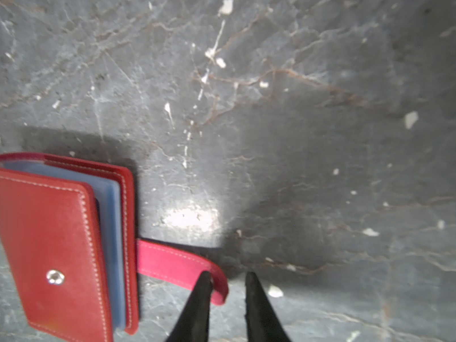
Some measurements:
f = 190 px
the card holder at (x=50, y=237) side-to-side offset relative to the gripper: Left by 8.6 centimeters
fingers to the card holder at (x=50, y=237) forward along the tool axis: 0.9 centimeters
